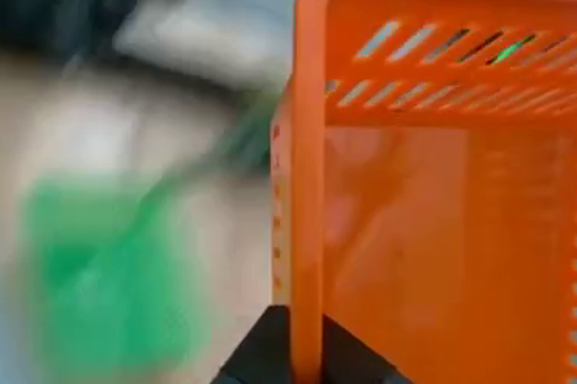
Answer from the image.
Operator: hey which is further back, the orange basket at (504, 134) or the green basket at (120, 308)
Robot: the green basket
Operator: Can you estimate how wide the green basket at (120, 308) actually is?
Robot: 14.7 centimeters
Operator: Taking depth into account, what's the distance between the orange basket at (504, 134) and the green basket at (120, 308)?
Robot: 33.3 centimeters
